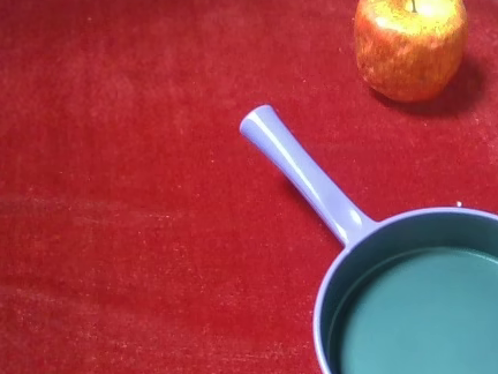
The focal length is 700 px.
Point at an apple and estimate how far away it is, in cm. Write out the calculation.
Location: (409, 21)
Endpoints: (354, 41), (466, 41)
Span in the image = 466 - 354 = 112 px
Real span ≈ 7.1 cm
Distance from the camera = focal length · real span / span in the image = 700 · 7.1 / 112 = 44.4 cm
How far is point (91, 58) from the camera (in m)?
0.51
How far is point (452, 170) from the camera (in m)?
0.45
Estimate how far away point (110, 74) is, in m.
0.50
